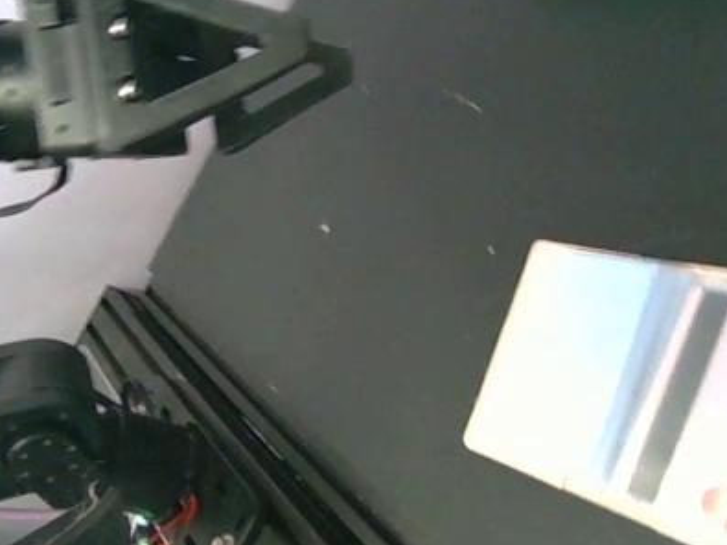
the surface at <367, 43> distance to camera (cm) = 56
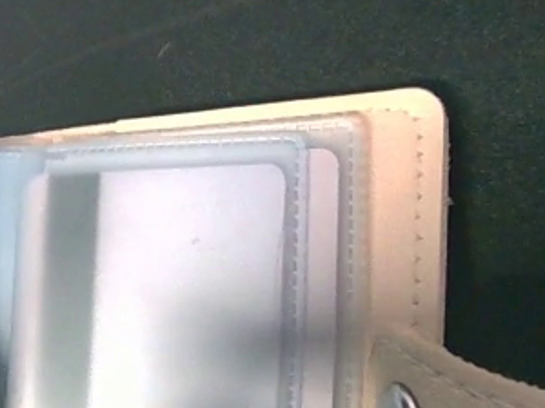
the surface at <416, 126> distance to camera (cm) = 10
